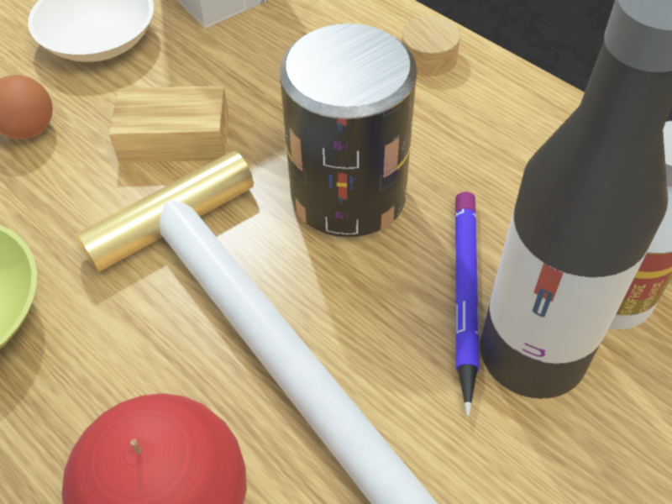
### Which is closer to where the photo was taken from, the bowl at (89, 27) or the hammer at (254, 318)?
the hammer

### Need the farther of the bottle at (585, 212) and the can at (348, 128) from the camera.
the can

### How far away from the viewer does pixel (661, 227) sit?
0.384 m

